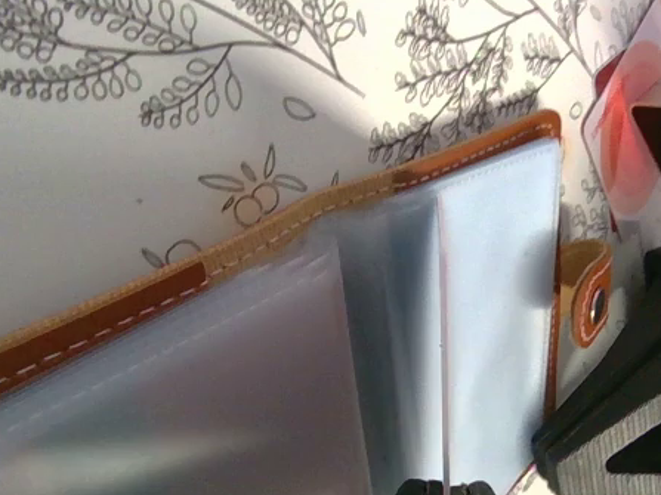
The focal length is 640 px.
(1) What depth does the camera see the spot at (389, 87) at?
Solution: About 121 millimetres.
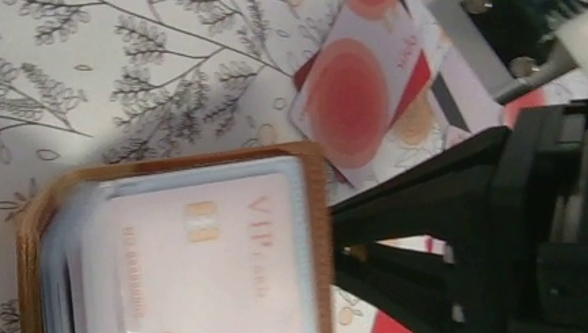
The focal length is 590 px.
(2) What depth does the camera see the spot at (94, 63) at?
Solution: About 166 millimetres.
